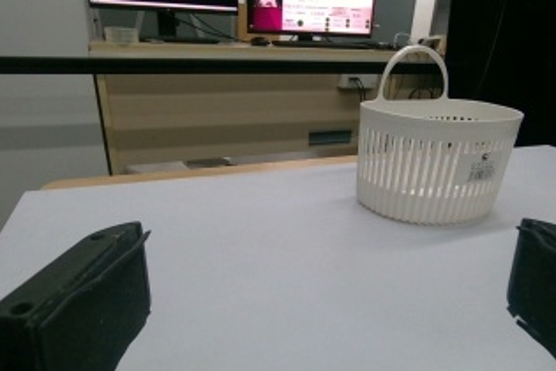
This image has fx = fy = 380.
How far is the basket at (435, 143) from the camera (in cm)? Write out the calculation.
Real size ≈ 14.1 cm
Edges: (361, 116), (505, 164)
Apparent size = √((505 - 361)² + (164 - 116)²) = 152 px
Depth = focal length · real size / apparent size = 380 · 14.1 / 152 = 35.2 cm
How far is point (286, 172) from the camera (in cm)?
50.0
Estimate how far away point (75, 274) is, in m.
0.067
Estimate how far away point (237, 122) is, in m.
1.518
